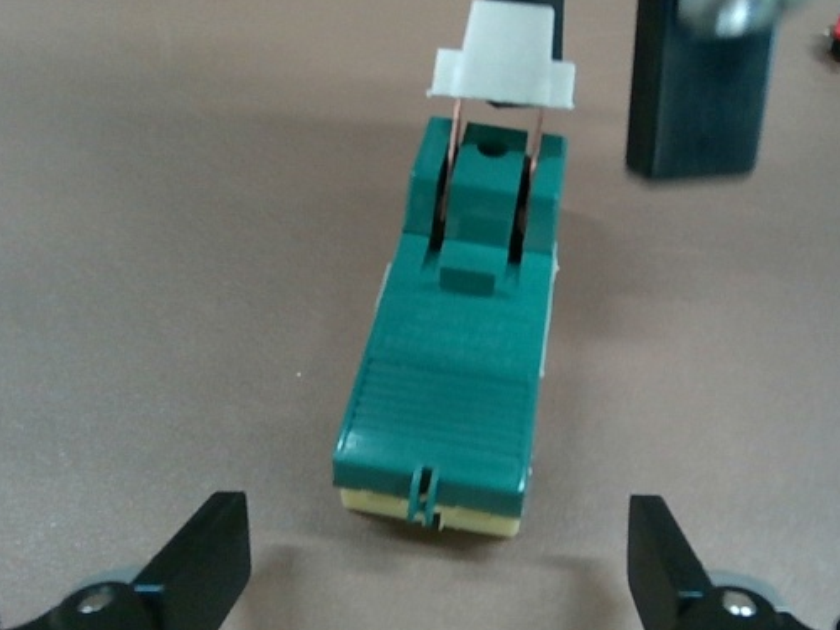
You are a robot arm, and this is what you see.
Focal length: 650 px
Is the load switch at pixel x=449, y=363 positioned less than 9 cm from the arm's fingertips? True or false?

true

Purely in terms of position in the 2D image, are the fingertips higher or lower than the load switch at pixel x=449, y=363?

lower

